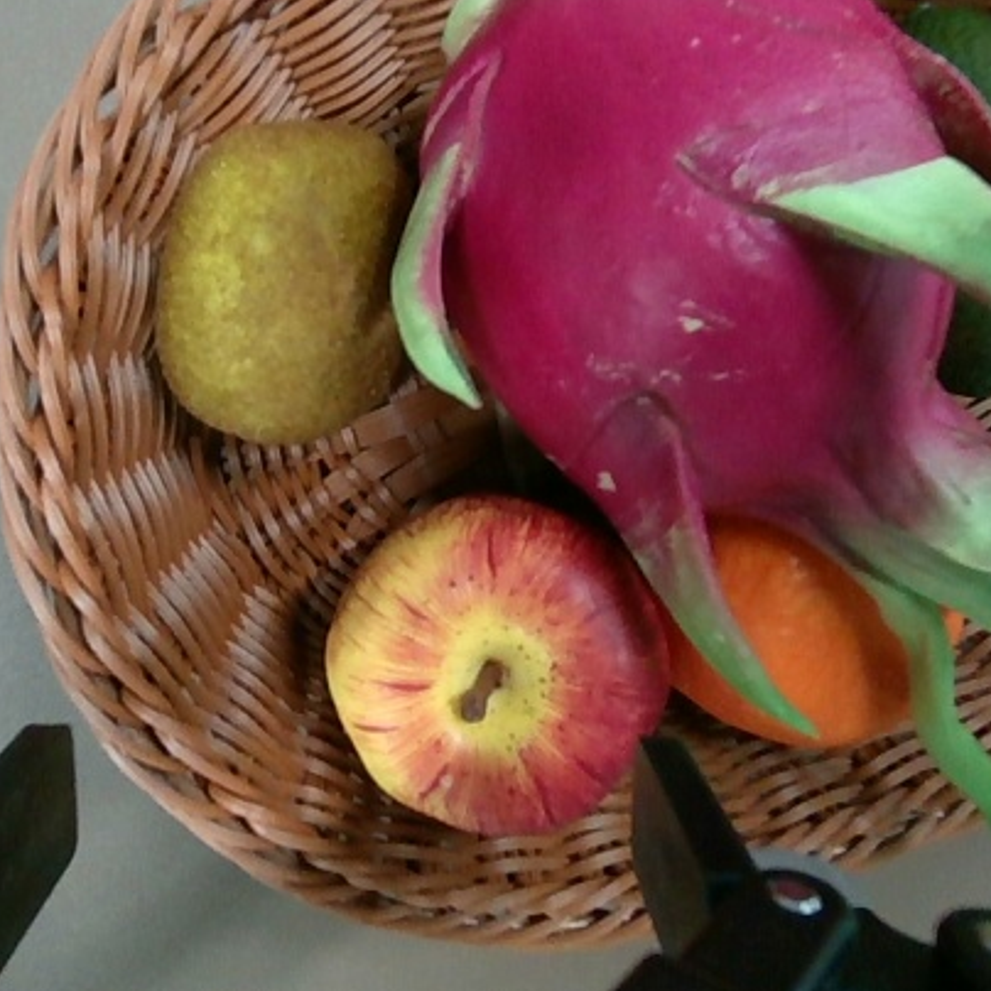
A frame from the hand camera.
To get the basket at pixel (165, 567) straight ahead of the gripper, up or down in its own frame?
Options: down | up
up
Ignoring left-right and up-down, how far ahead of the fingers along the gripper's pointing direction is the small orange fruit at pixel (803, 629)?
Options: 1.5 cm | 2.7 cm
2.7 cm
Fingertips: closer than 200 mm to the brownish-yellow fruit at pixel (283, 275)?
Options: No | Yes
Yes
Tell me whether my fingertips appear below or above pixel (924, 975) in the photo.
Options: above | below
above
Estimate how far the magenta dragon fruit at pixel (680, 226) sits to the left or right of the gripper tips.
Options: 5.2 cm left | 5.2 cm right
5.2 cm right
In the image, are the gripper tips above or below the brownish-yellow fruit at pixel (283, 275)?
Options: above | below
below
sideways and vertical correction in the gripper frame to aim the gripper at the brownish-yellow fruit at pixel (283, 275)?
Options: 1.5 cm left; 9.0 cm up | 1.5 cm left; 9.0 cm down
1.5 cm left; 9.0 cm up
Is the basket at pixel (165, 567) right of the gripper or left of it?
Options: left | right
left
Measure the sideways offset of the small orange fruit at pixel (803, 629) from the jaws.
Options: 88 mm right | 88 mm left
88 mm right
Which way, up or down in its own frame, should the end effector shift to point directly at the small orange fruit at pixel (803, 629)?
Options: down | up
up
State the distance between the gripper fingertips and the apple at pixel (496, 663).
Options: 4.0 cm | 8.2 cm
4.0 cm
